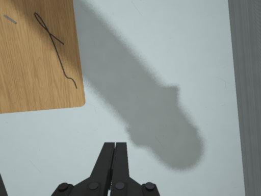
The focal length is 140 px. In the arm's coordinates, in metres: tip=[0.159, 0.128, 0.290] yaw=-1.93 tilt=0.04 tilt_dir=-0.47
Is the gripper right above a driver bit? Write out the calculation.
Driver bit: at (10, 19)
Spot straight below the gripper: (123, 101)
Error right in the picture ≈ -0.268 m
Error up in the picture ≈ 0.196 m
Picture right, in the arm's axes = (cos(yaw), sin(yaw)) = (cos(-1.93), sin(-1.93)) = (-0.352, -0.936)
Picture up, in the arm's axes = (-sin(yaw), cos(yaw)) = (0.936, -0.352)
Move = error right * picture right + error up * picture up = -0.268 * (-0.352, -0.936) + 0.196 * (0.936, -0.352) = (0.278, 0.182) m
Goal = tip + move = (0.159, 0.128) + (0.278, 0.182) = (0.437, 0.310) m
Length of the move = sqrt(0.278^2 + 0.182^2) = 0.332 m
Lined up (within 0.02 m)? 0.332 >= 0.02, so no
